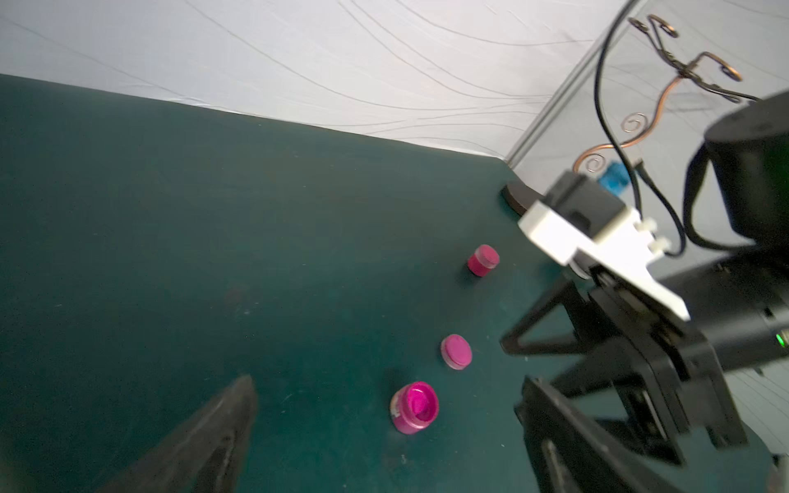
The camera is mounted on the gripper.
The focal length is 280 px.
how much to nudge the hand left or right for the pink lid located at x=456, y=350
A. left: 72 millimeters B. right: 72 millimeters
B

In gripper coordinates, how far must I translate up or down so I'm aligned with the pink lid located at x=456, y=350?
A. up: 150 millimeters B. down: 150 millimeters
B

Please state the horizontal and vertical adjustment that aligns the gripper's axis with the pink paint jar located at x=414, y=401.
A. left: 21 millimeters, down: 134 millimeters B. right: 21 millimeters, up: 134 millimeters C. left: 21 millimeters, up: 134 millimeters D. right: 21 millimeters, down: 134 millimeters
D

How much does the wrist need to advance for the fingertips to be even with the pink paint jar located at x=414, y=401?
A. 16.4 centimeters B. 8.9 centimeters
B

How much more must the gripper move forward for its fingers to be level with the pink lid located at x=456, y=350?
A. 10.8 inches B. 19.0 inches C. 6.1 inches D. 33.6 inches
C

